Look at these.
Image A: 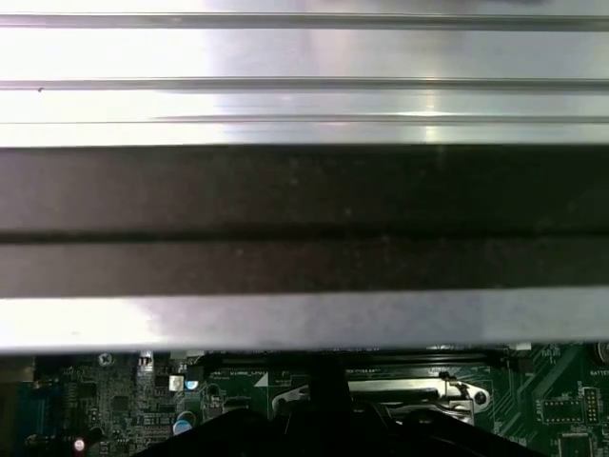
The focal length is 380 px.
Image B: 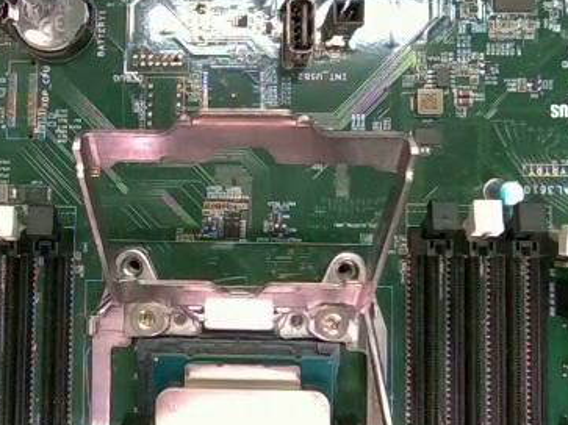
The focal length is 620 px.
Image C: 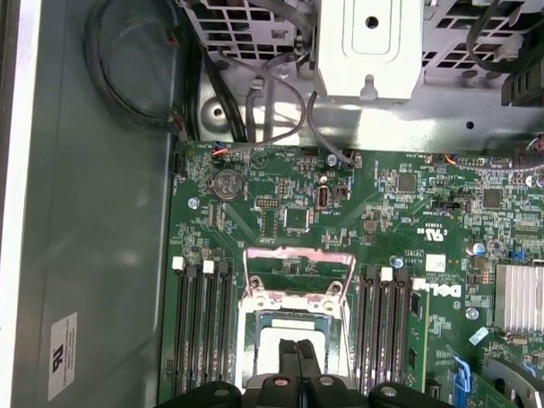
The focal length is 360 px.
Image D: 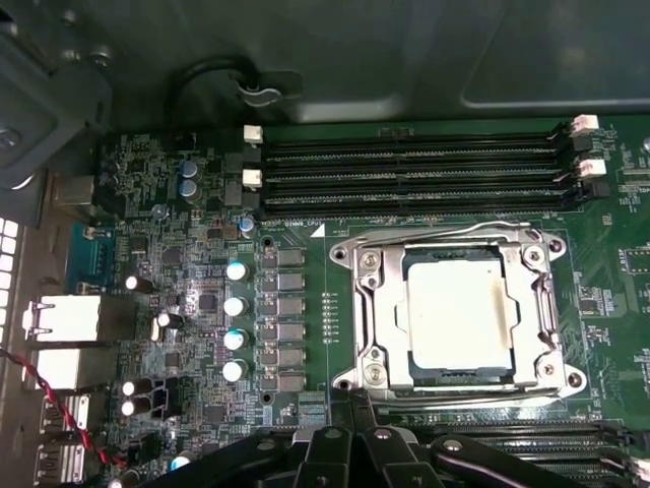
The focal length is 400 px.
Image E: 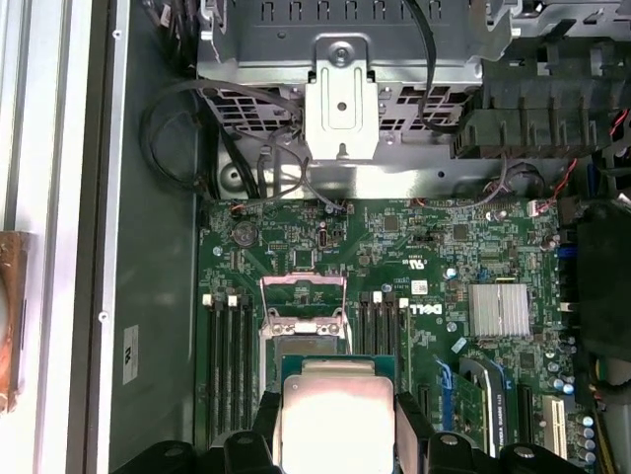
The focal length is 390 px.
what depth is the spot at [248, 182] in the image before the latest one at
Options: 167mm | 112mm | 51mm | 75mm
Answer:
167mm
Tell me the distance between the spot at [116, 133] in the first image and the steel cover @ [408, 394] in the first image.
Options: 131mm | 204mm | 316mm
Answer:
204mm
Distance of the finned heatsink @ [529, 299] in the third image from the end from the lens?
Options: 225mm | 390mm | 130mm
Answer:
225mm
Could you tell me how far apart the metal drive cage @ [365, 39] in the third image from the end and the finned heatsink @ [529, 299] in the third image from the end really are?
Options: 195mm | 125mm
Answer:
195mm
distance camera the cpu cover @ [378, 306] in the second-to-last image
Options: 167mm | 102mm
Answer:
167mm
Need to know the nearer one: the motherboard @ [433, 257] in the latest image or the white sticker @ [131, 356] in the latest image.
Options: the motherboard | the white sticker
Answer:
the white sticker
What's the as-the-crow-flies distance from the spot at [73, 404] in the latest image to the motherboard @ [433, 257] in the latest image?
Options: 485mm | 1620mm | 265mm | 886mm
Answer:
265mm
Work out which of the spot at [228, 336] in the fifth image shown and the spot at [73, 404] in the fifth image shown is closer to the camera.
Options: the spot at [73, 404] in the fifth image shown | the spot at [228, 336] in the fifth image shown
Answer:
the spot at [73, 404] in the fifth image shown
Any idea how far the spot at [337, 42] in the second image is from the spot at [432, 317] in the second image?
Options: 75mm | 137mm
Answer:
75mm
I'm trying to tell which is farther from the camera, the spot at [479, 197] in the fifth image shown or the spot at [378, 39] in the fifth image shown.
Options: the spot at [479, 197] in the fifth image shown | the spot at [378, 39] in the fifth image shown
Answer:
the spot at [479, 197] in the fifth image shown
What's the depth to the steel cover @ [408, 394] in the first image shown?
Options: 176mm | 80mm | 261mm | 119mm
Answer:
176mm
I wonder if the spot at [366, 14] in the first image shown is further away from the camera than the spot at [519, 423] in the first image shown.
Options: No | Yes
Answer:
Yes
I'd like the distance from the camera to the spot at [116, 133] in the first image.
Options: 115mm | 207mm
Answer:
207mm
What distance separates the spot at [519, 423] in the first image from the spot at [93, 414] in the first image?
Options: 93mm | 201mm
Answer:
201mm
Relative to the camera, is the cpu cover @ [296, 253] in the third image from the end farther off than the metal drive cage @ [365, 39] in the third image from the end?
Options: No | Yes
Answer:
Yes
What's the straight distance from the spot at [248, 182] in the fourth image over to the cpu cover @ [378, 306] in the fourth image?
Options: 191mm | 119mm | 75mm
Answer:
75mm
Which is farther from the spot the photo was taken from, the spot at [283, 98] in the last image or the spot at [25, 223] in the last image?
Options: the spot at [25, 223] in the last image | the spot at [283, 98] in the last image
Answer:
the spot at [25, 223] in the last image
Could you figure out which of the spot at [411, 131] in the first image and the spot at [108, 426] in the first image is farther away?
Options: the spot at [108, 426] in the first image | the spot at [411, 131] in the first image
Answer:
the spot at [411, 131] in the first image
